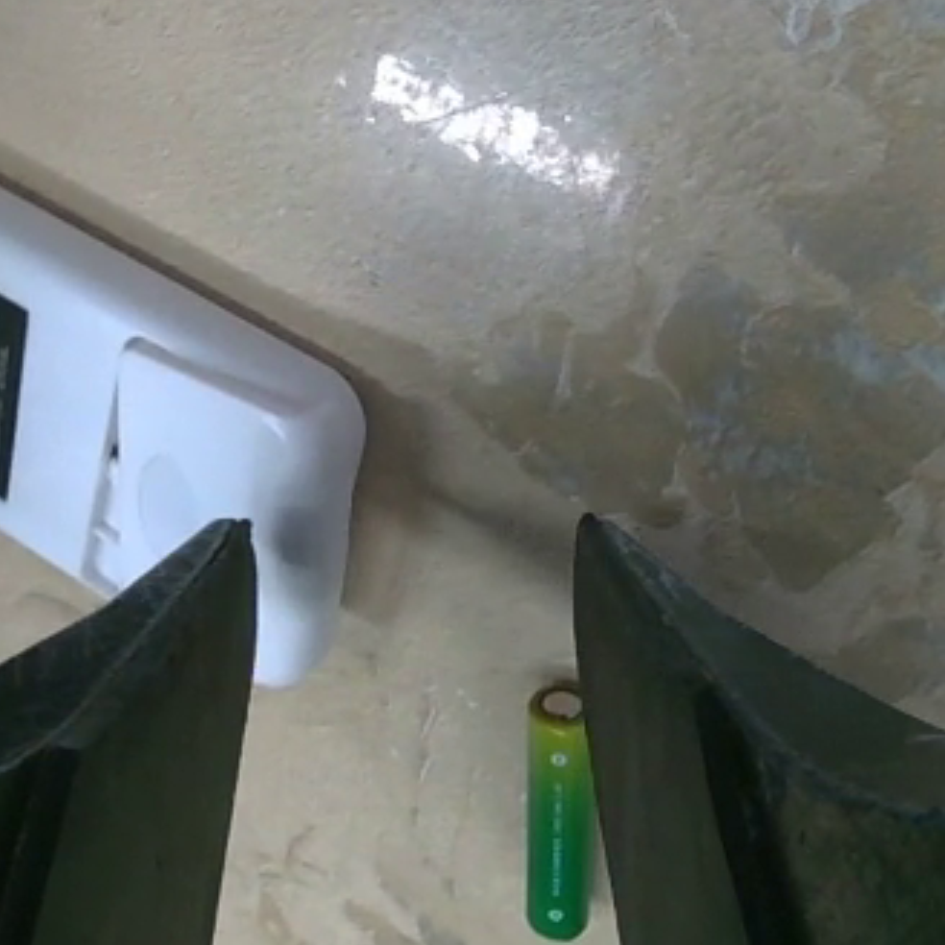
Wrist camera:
Query: L/R offset to the green battery @ (560,802) from the tips? Reply in plain English.
Result: It's 0.9 inches right.
Query: How far away does the green battery @ (560,802) sit from the point where this was shot? Reply in plain English.
Result: Maybe 6.6 inches.
